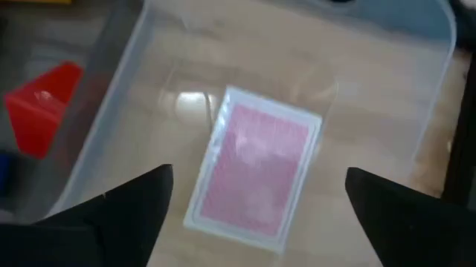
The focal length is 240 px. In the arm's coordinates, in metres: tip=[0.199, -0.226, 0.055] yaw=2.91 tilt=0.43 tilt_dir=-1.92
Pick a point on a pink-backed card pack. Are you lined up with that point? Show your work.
Pink-backed card pack: pixel (265, 134)
Spot straight below the gripper: (251, 168)
Error right in the image ≈ 0.009 m
Error up in the image ≈ 0.022 m
Image right, in the arm's axes = (cos(yaw), sin(yaw)) = (cos(2.91), sin(2.91)) = (-0.973, 0.230)
Image up, in the arm's axes = (-sin(yaw), cos(yaw)) = (-0.230, -0.973)
Move = error right * image right + error up * image up = 0.009 * (-0.973, 0.230) + 0.022 * (-0.230, -0.973) = (-0.014, -0.019) m
Goal = tip + move = (0.199, -0.226) + (-0.014, -0.019) = (0.185, -0.245) m
Length of the move = sqrt((-0.014)^2 + (-0.019)^2) = 0.024 m
Lined up (within 0.02 m)? 0.024 >= 0.02, so no
